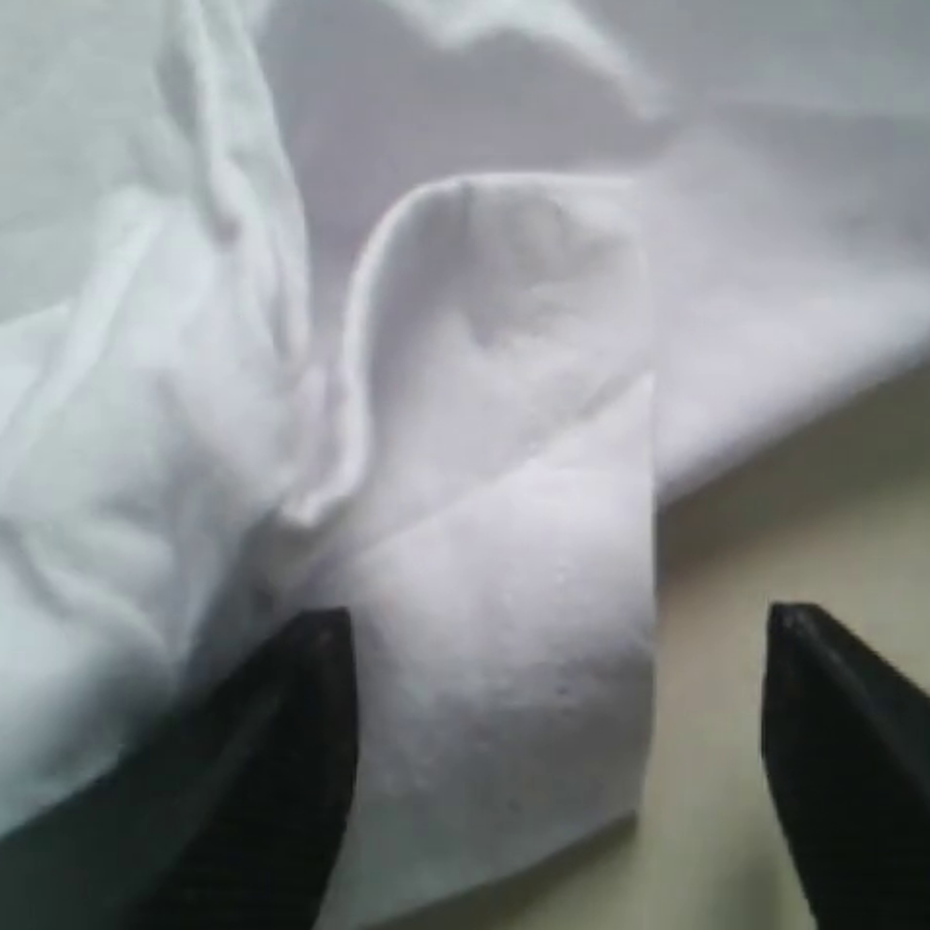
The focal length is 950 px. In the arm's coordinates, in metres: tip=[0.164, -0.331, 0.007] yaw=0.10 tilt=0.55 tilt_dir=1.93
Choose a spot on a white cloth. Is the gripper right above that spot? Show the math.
White cloth: pixel (799, 194)
Where the gripper would land: (561, 675)
Offset right in the image ≈ 0.034 m
Offset up in the image ≈ 0.073 m
Image right, in the arm's axes = (cos(yaw), sin(yaw)) = (cos(0.10), sin(0.10)) = (0.995, 0.100)
Image up, in the arm's axes = (-sin(yaw), cos(yaw)) = (-0.100, 0.995)
Move = offset right × image right + offset up × image up = 0.034 × (0.995, 0.100) + 0.073 × (-0.100, 0.995) = (0.027, 0.076) m
Target = tip + move = (0.164, -0.331) + (0.027, 0.076) = (0.191, -0.255) m
Distance to move = √(0.027² + 0.076²) = 0.081 m
Lined up (within 0.02 m)? 0.081 ≥ 0.02, so no
